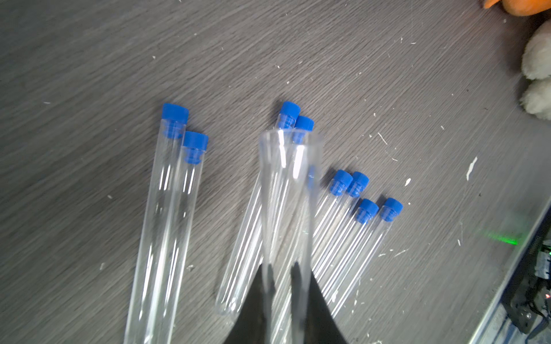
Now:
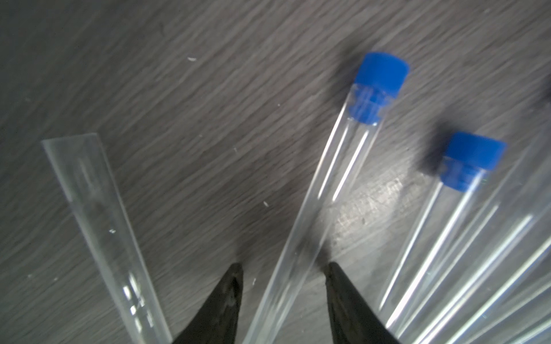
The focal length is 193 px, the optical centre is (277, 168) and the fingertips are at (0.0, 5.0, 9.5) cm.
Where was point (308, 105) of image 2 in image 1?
[137, 129]
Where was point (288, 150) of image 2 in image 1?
[126, 157]
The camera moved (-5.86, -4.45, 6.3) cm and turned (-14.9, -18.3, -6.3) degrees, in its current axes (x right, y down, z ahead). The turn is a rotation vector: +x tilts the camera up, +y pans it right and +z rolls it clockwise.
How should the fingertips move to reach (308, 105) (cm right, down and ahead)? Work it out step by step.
Match in image 1: (137, 129)
Lens distortion: small
Corrected for the turn = (137, 129) rotated by (14.9, 18.3, 6.3) degrees = (215, 72)
Disparity in x = 215 - 308 = -93 px
Pixels from centre = 215 - 277 = -62 px
Depth = (focal length * move right - pixels from centre * move ahead) / disparity = (193 * (-5.86) - (-62) * 6.3) / (-93) = (-1130.98 - (-390.6)) / (-93) = -740.38 / (-93) = 8.0 cm
Right of the camera: about 1.3 cm
Down from the camera: about -2.4 cm
From the fingertips = (right, down, depth) - fingertips = (1.3, -2.4, 8.0) - (0.0, 5.0, 9.5) = (1.3, -7.4, -1.5) cm
Between the fingers? no
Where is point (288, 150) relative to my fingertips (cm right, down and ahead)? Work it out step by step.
Match in image 1: (126, 157)
Lens distortion: small
Corrected for the turn = (126, 157) rotated by (14.9, 18.3, 6.3) degrees = (207, 99)
Disparity in x = 207 - 288 = -81 px
Pixels from centre = 207 - 277 = -70 px
Depth = (focal length * move right - pixels from centre * move ahead) / disparity = (193 * (-5.86) - (-70) * 6.3) / (-81) = (-1130.98 - (-441)) / (-81) = -689.98 / (-81) = 8.5 cm
Right of the camera = (x - centre x) * depth / focal length = (288 - 277) * 8.5 / 193 = 0.5 cm
Down from the camera = (y - centre y) * depth / focal length = (150 - 168) * 8.5 / 193 = -0.8 cm
From the fingertips = (right, down, depth) - fingertips = (0.5, -0.8, 8.5) - (0.0, 5.0, 9.5) = (0.5, -5.8, -1.0) cm
Between the fingers? no
